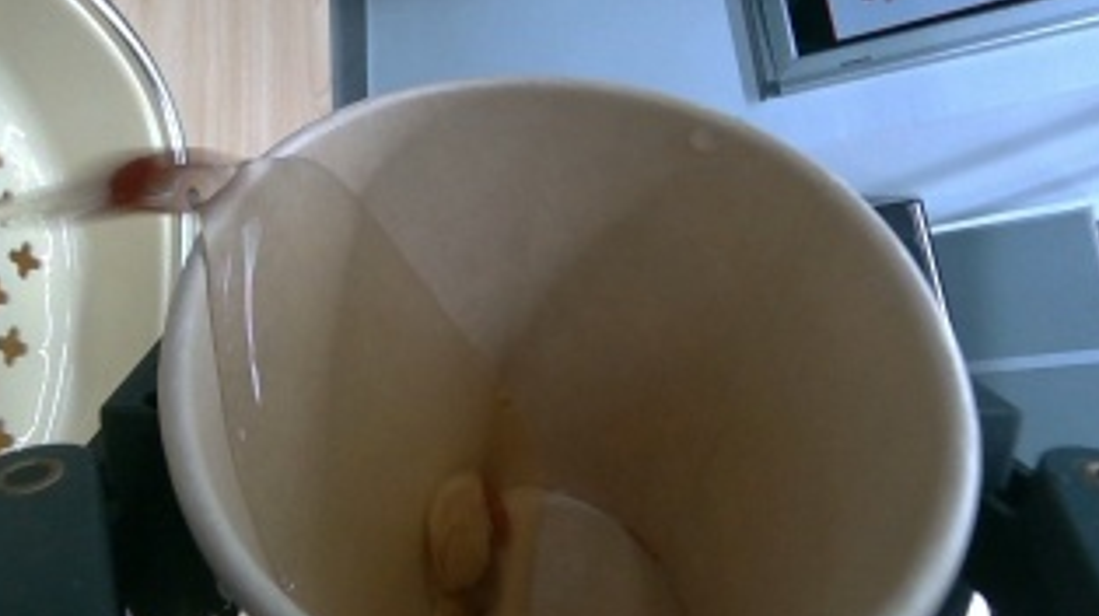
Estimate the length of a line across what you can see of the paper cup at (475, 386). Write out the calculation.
True span ≈ 7.3 cm
Edge pixels: (162, 386), (967, 386)
Span in pixels = 967 - 162 = 805 px
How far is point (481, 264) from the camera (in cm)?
11.4
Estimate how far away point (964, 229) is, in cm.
185.6
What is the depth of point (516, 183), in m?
0.104
